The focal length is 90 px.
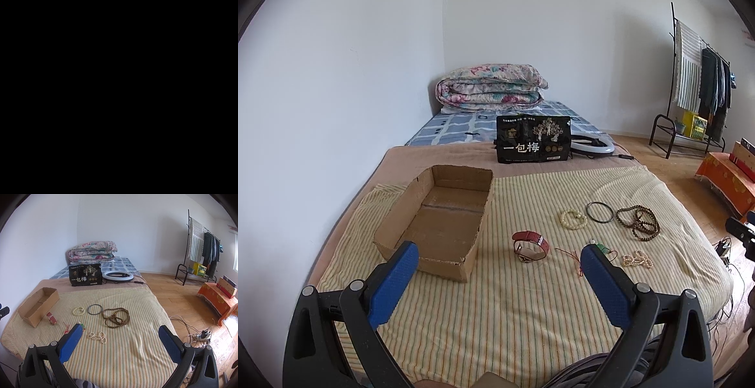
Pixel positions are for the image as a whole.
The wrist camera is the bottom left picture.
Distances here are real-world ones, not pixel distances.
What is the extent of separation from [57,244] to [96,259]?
0.63m

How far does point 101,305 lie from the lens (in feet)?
1.44

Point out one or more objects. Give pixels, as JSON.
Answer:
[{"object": "dark bangle", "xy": [94, 309]}, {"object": "pearl strand", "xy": [97, 336]}, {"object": "ring light", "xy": [117, 276]}, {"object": "green bead", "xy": [82, 325]}, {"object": "orange-covered stand", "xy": [218, 297]}, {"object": "open cardboard box", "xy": [37, 304]}]

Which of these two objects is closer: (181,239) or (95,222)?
(95,222)

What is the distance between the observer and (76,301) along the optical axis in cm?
45.8

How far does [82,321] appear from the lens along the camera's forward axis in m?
0.35

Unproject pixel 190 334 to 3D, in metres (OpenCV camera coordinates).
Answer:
(0.670, 0.347, 0.623)

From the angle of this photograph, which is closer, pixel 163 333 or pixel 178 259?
pixel 163 333

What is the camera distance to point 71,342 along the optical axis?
0.07 metres

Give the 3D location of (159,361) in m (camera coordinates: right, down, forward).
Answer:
(0.124, 0.200, 0.216)

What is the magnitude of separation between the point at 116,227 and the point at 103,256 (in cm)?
74.7

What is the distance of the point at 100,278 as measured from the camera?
60.4 centimetres

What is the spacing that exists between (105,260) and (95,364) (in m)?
1.31

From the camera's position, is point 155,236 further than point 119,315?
Yes

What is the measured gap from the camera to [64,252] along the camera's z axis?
3.510 feet

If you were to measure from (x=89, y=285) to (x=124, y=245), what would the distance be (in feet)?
4.49

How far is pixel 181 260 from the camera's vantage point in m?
1.74

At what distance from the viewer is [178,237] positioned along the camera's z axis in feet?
4.68
